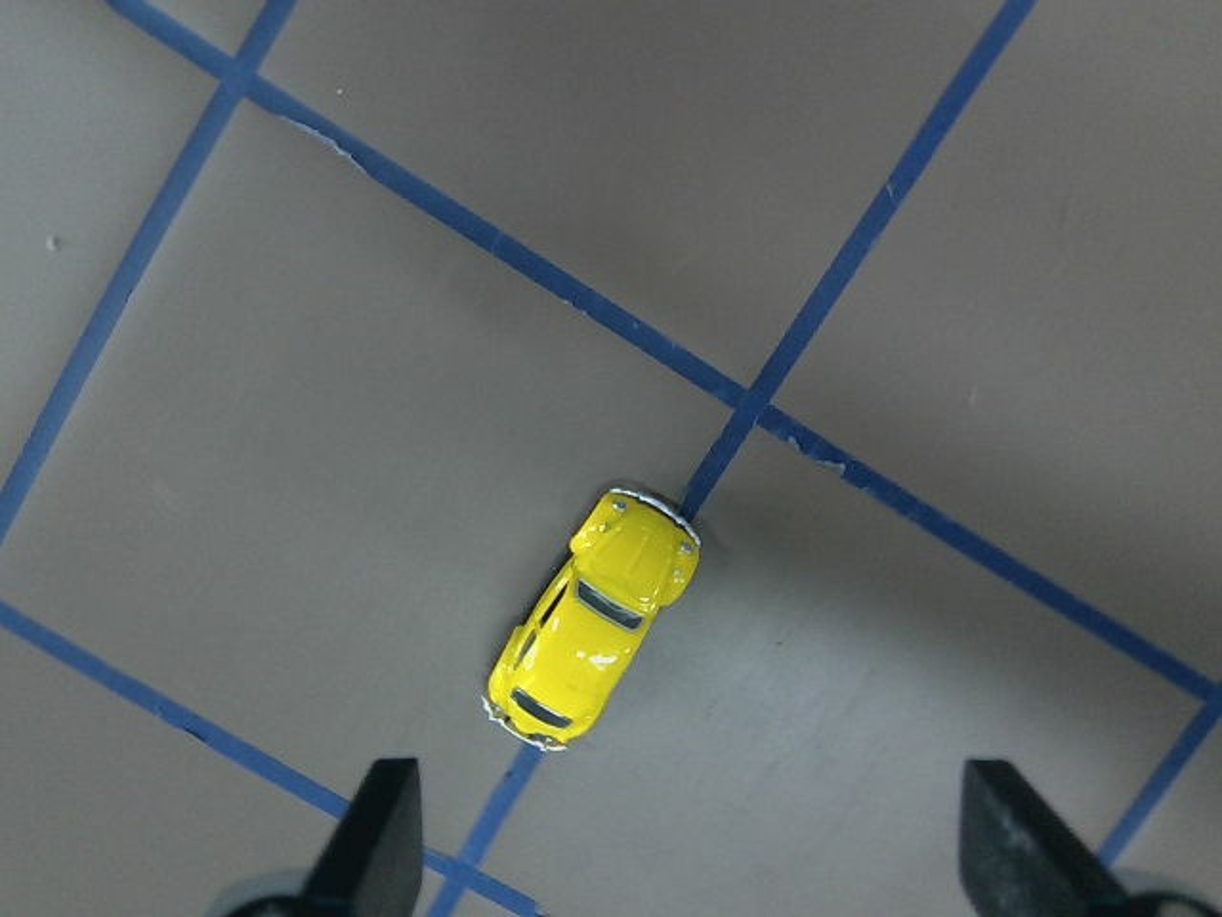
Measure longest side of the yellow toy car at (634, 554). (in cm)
Maybe 11.3 cm.
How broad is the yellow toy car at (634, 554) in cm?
4.3 cm or so.
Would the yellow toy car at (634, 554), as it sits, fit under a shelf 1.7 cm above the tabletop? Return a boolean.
False
